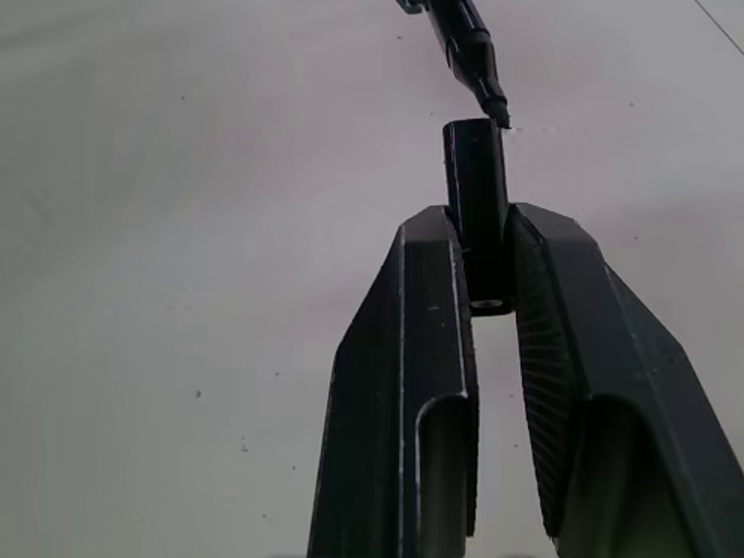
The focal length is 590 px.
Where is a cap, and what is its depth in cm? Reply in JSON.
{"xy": [476, 176], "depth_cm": 10.2}
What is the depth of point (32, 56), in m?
0.25
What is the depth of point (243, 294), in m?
0.19
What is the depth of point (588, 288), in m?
0.07
